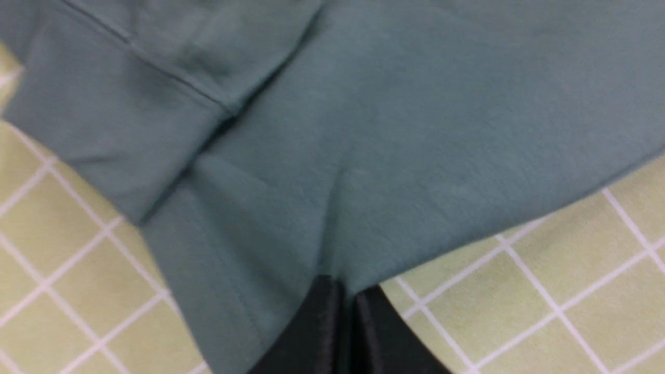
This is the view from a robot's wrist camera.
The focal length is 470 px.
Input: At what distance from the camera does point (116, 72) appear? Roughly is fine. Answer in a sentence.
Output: The estimated depth of point (116, 72) from the camera is 8 in.
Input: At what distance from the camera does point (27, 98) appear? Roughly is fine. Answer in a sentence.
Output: The estimated depth of point (27, 98) from the camera is 8 in.
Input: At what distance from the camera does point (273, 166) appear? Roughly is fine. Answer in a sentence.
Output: The estimated depth of point (273, 166) from the camera is 8 in.
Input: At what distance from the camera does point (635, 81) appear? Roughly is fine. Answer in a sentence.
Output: The estimated depth of point (635, 81) from the camera is 7 in.
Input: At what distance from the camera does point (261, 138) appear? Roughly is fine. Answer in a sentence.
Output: The estimated depth of point (261, 138) from the camera is 8 in.
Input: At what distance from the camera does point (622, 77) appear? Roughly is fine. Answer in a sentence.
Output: The estimated depth of point (622, 77) from the camera is 7 in.
